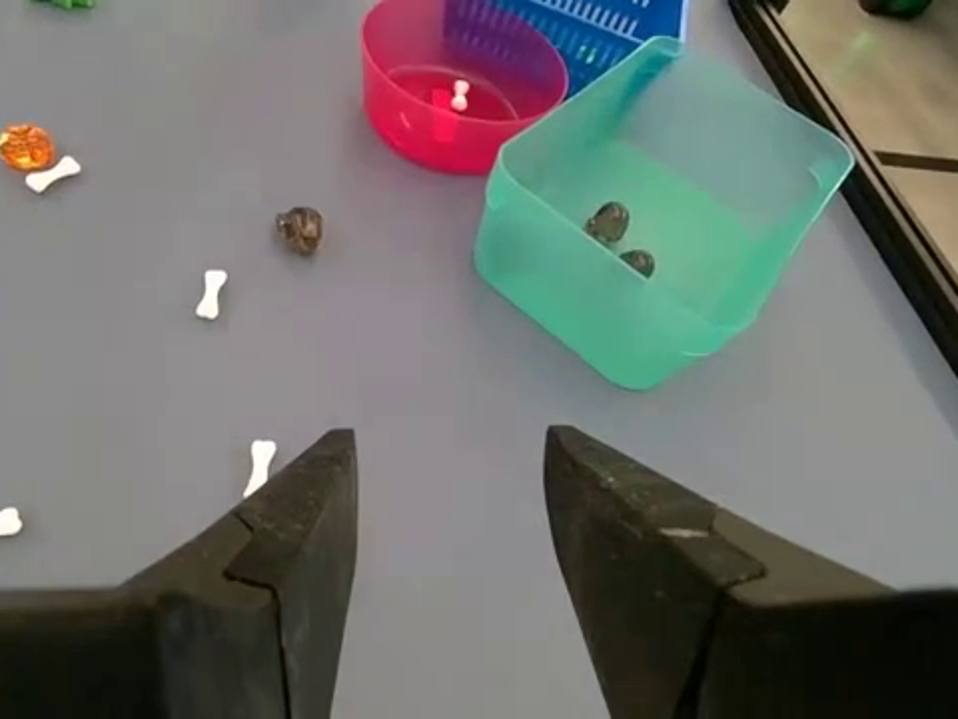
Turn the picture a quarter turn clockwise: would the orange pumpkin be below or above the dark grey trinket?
above
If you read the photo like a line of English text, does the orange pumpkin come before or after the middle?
before
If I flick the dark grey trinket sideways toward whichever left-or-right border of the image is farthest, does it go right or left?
right
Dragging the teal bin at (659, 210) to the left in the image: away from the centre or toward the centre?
toward the centre
